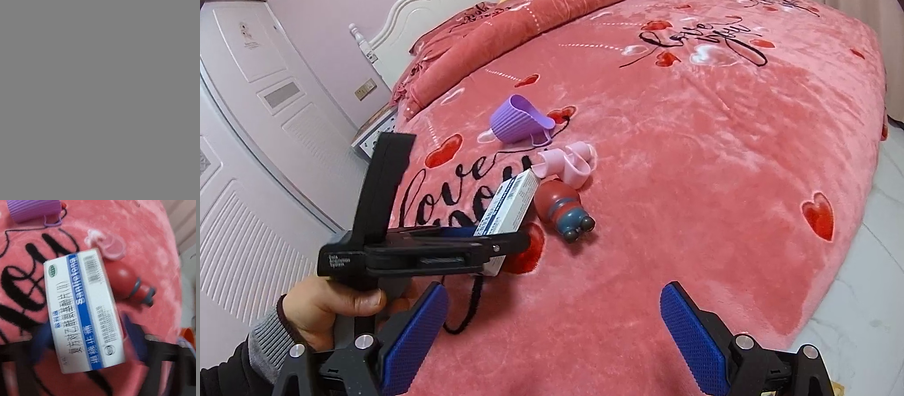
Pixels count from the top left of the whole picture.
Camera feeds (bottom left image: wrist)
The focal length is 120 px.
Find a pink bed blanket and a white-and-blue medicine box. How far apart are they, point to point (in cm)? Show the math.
Pink bed blanket: pixel (137, 234), depth ~ 22.6 cm
White-and-blue medicine box: pixel (83, 310), depth ~ 9.7 cm
Offset across the image ~ 17.3 cm
Depth offset = 22.6 - 9.7 = 12.9 cm
Total distance = sqrt(offset across the image**2 + depth offset**2) = sqrt(17.3**2 + 12.9**2) = 21.6 cm
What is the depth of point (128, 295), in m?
0.129
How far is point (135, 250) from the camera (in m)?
0.194
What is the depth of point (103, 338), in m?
0.087
